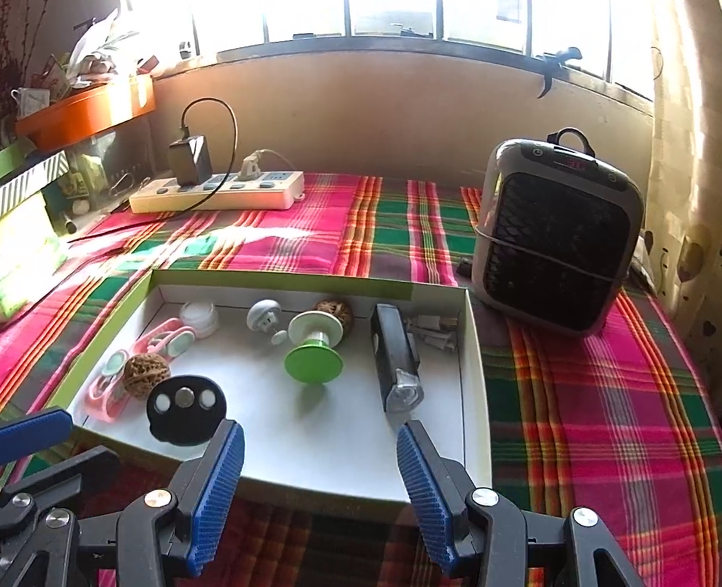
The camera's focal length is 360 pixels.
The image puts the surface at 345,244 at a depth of 13.8 in.
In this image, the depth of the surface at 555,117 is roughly 17.7 in.
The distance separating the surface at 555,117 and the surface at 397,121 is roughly 10.0 in.
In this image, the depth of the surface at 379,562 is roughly 5.1 in.
